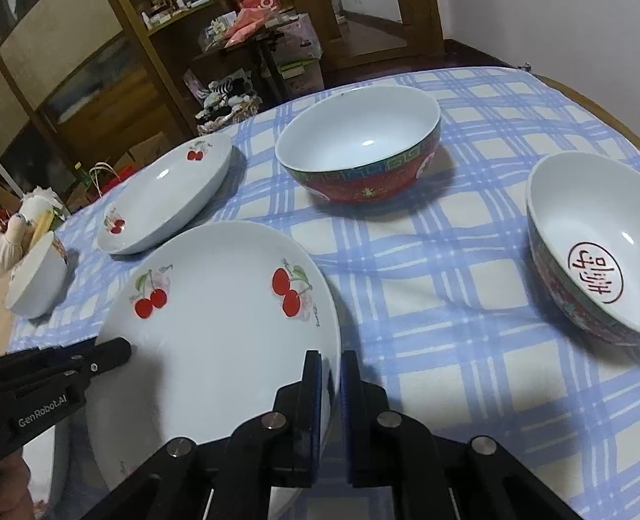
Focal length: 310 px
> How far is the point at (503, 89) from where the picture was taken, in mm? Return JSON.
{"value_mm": 256}
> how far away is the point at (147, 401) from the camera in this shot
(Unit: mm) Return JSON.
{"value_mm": 162}
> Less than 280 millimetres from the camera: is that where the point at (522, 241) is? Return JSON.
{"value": true}
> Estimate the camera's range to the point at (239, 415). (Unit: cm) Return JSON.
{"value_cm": 14}
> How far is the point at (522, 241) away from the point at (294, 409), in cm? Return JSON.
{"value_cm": 15}
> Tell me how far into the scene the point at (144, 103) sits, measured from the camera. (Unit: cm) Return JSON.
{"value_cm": 110}
